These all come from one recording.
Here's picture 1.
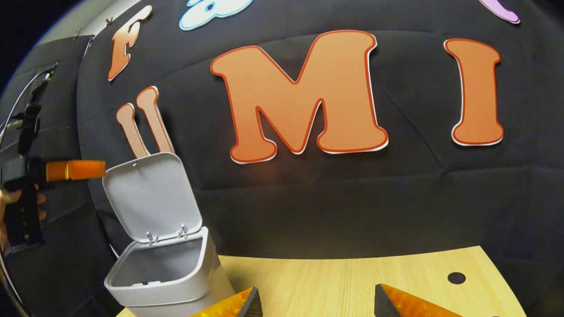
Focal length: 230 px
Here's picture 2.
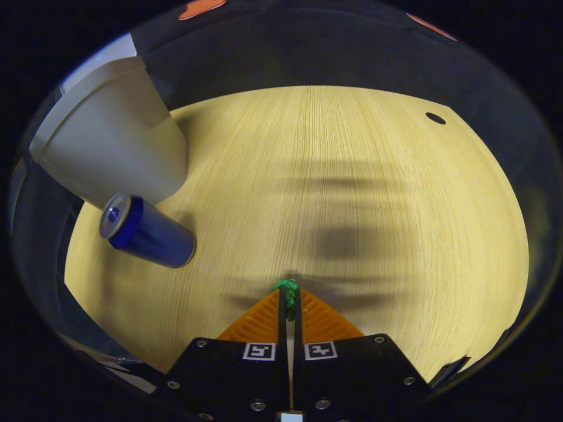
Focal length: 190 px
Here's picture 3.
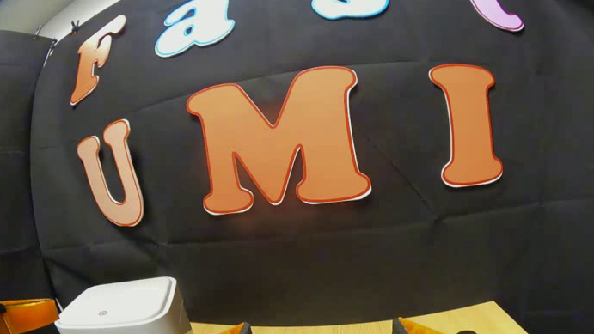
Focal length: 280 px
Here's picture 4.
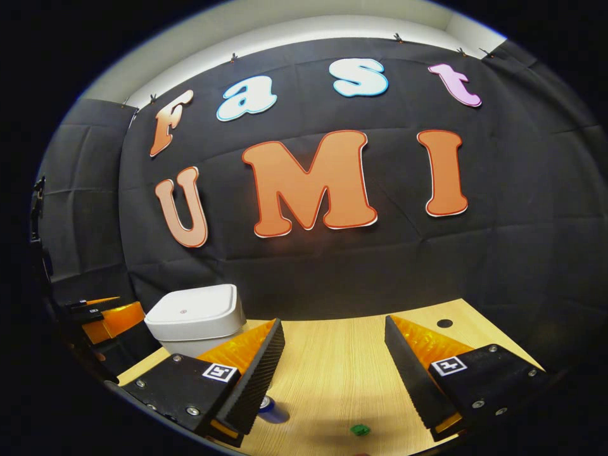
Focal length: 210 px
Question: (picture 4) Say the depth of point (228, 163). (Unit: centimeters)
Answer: It's 65.9 cm away.

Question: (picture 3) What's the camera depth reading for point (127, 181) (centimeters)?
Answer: It's about 65.4 cm away.

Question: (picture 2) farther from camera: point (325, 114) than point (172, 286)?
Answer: Yes.

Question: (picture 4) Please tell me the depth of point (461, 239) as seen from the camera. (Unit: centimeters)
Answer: The camera is 57.3 cm from point (461, 239).

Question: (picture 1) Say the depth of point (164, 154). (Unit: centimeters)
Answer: About 43.0 cm from the camera.

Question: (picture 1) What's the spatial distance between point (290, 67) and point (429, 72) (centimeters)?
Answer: About 31.6 cm, straight-line.

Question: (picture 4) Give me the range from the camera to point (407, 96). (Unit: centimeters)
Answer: Maybe 50.2 cm.

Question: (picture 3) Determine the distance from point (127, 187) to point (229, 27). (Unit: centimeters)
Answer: Estimated: 54.4 cm.

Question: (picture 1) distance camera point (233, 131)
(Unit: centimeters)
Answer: The camera is 59.0 cm from point (233, 131).

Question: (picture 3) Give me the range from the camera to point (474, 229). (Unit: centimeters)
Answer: Close to 55.4 cm.

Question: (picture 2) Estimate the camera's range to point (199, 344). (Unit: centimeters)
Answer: The depth is 6.8 cm.

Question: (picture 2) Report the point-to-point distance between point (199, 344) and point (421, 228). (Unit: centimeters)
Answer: roughly 24.8 cm

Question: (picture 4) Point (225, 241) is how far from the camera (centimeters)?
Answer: Its depth is about 72.5 cm.

